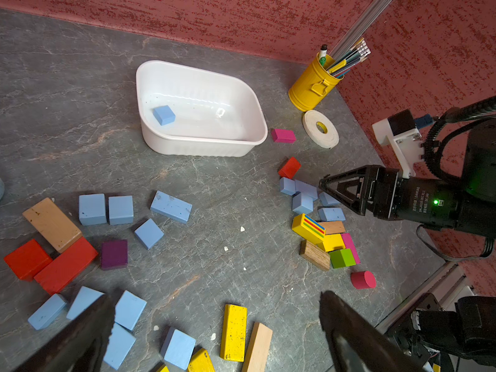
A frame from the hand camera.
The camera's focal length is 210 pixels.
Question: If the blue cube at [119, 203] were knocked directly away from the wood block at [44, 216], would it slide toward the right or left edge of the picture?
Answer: right

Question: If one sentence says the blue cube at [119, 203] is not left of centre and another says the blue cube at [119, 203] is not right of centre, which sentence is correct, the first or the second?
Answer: the second

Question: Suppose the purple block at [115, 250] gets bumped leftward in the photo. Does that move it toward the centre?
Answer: no

